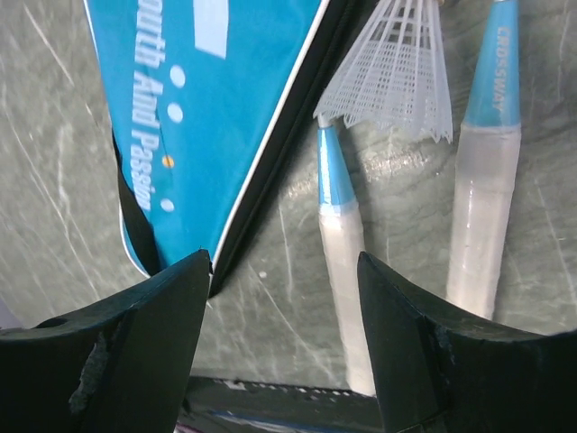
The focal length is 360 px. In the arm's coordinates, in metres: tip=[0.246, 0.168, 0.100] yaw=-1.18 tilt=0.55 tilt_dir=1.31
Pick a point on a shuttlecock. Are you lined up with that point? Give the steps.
Shuttlecock: pixel (389, 81)
Spot straight below the gripper: (340, 190)
Offset right in the picture ≈ 0.026 m
Offset up in the picture ≈ 0.065 m
Picture right, in the arm's axes = (cos(yaw), sin(yaw)) = (cos(-1.18), sin(-1.18)) = (0.381, -0.925)
Picture up, in the arm's axes = (-sin(yaw), cos(yaw)) = (0.925, 0.381)
Move = offset right × picture right + offset up × picture up = 0.026 × (0.381, -0.925) + 0.065 × (0.925, 0.381) = (0.070, 0.001) m
Target = tip + move = (0.246, 0.168) + (0.070, 0.001) = (0.316, 0.169) m
Length of the move = √(0.070² + 0.001²) = 0.070 m
Lined up (within 0.02 m)? 0.070 ≥ 0.02, so no
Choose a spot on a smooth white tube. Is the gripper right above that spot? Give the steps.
Smooth white tube: pixel (488, 153)
Spot straight below the gripper: (340, 190)
Offset right in the picture ≈ 0.068 m
Offset up in the picture ≈ 0.035 m
Picture right, in the arm's axes = (cos(yaw), sin(yaw)) = (cos(-1.18), sin(-1.18)) = (0.381, -0.925)
Picture up, in the arm's axes = (-sin(yaw), cos(yaw)) = (0.925, 0.381)
Move = offset right × picture right + offset up × picture up = 0.068 × (0.381, -0.925) + 0.035 × (0.925, 0.381) = (0.058, -0.050) m
Target = tip + move = (0.246, 0.168) + (0.058, -0.050) = (0.304, 0.118) m
Length of the move = √(0.058² + (-0.050)²) = 0.077 m
Lined up (within 0.02 m)? 0.077 ≥ 0.02, so no
